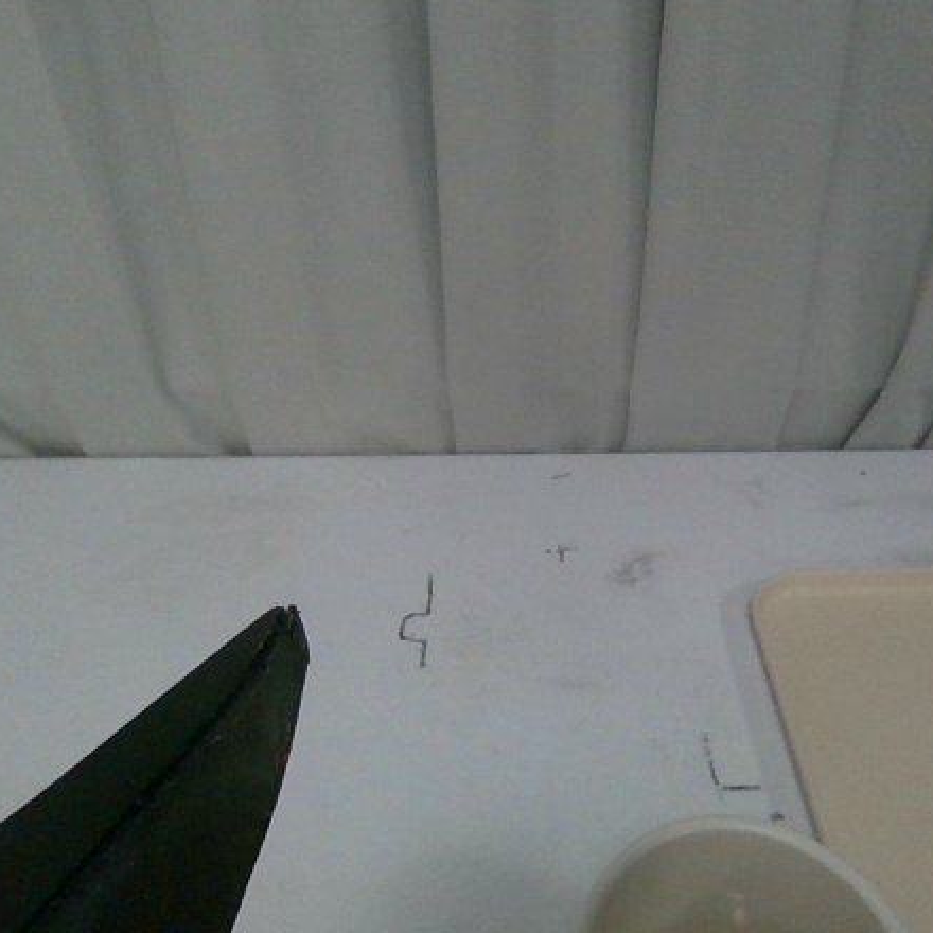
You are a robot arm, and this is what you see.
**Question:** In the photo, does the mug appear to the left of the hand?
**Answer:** no

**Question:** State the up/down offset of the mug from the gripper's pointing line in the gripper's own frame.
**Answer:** down by 18.9cm

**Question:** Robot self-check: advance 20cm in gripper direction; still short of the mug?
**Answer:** no

